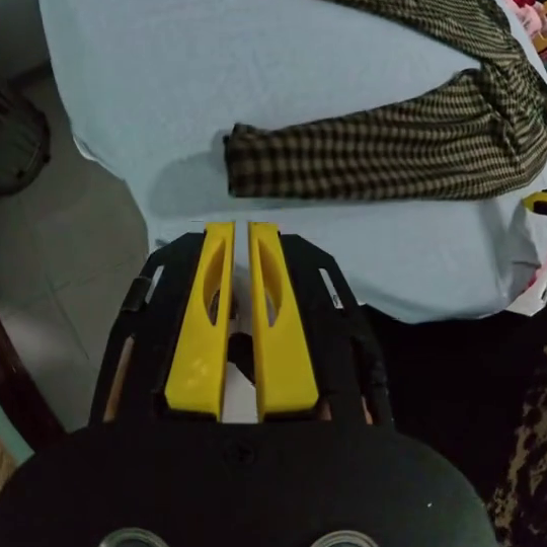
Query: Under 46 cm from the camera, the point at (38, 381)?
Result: No
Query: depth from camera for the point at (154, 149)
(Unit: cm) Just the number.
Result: 23.0
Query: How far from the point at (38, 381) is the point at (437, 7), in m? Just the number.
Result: 1.708
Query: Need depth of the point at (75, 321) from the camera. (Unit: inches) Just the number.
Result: 36.9
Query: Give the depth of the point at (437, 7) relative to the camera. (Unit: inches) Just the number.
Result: 14.3
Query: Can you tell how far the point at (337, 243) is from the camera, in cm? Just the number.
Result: 28.7
